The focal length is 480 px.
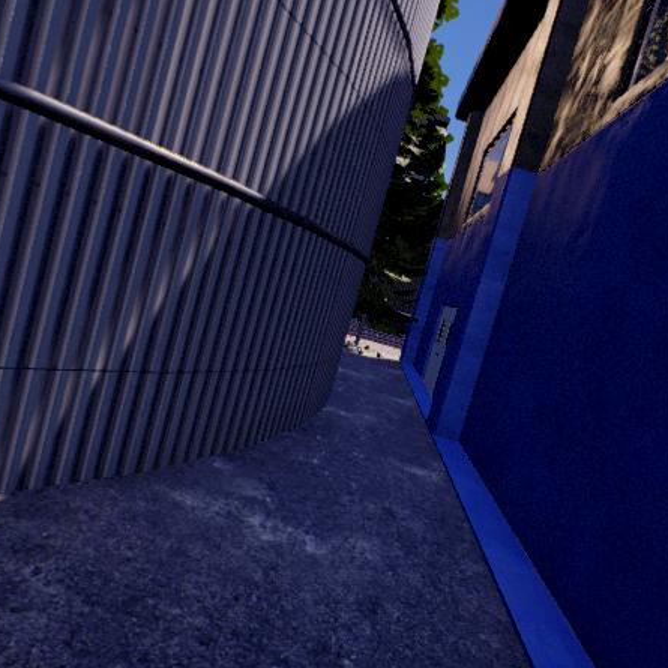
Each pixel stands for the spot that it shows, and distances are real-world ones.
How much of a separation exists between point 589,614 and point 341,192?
17.2 ft

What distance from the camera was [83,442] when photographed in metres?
4.27

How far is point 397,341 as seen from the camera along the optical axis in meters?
23.9

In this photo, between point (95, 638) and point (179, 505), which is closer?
point (95, 638)

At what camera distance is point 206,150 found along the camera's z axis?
435cm

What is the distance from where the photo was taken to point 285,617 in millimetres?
3201

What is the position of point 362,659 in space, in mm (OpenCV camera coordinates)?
(192, 2012, 2966)

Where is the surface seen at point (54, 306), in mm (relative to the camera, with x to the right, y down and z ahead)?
(-2032, -199, 3826)

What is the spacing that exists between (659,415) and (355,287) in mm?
5666

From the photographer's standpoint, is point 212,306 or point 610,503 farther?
point 212,306

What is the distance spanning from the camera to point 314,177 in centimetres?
563

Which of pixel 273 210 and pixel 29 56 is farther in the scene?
pixel 273 210

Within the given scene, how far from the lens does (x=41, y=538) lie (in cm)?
349

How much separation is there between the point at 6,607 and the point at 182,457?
2.32 m

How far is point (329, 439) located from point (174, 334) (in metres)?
3.25

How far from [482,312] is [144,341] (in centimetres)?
593

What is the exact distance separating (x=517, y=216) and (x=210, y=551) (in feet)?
23.7

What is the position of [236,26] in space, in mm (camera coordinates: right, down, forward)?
(-807, -2636, 4240)

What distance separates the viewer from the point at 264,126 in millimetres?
4780

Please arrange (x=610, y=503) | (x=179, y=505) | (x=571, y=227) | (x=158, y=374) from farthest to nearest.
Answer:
(x=571, y=227)
(x=158, y=374)
(x=179, y=505)
(x=610, y=503)

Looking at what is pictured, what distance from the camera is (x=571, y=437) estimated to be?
447 cm

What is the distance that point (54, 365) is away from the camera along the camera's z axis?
3939 mm

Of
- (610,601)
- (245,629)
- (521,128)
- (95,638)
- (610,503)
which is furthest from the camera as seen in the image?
(521,128)
